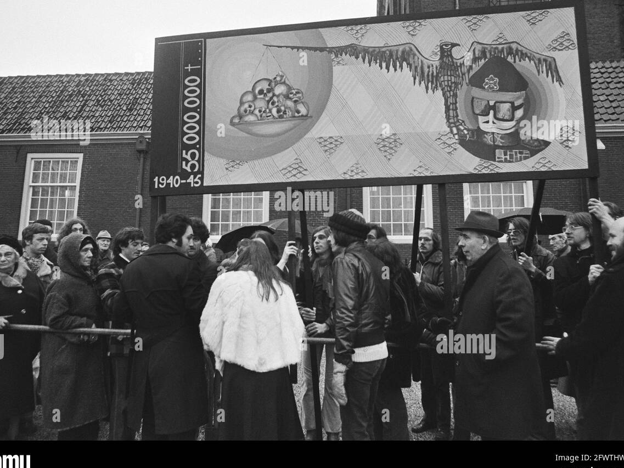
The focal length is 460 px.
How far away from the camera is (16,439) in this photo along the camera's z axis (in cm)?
423

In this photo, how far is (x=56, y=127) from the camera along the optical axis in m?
15.6

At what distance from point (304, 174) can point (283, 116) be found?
26.4 inches

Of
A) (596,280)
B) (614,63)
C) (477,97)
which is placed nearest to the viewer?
(596,280)

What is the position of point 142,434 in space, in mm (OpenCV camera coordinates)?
(-1341, 1592, 3639)

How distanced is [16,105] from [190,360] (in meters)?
16.7

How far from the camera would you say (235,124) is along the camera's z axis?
15.5ft

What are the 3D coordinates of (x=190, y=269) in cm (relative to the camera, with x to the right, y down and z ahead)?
(-98, 29, 369)

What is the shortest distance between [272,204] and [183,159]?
30.9ft

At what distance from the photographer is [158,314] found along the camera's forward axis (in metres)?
3.61

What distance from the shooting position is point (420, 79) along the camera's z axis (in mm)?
4509

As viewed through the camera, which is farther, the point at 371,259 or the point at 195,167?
the point at 195,167

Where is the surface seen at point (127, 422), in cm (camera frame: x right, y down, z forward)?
(-156, 159, 386)

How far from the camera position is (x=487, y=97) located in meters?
4.42

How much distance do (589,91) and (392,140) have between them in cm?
185

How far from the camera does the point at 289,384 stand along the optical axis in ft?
11.8

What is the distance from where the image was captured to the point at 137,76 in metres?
16.6

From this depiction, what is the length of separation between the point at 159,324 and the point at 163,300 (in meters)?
0.20

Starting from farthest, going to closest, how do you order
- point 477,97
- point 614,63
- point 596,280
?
point 614,63 → point 477,97 → point 596,280

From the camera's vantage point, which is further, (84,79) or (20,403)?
(84,79)

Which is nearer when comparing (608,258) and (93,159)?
(608,258)

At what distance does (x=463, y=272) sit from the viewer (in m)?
5.55
